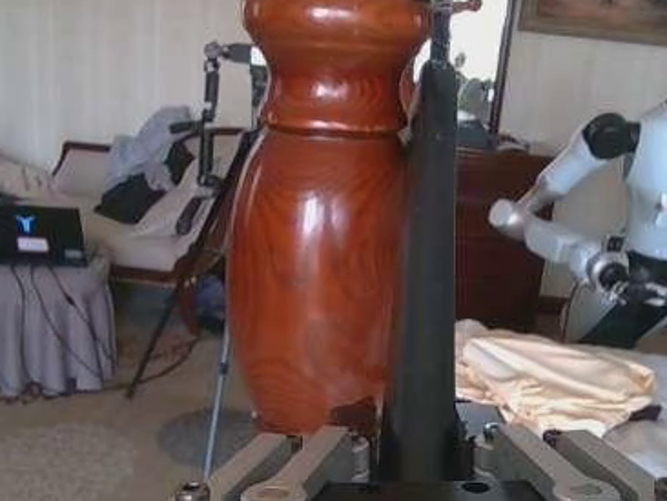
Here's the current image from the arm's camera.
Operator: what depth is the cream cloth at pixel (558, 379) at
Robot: 1.4 m
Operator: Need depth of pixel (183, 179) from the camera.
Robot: 3.2 m
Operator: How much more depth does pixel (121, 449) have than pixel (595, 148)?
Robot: 0.5 m
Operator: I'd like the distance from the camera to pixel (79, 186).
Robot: 3.6 m
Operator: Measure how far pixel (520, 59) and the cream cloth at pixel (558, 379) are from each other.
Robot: 2.3 m
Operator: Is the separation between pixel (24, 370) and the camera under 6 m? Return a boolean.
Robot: true
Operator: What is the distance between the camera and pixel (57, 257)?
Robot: 2.5 m
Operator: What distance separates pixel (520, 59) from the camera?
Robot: 3.3 m
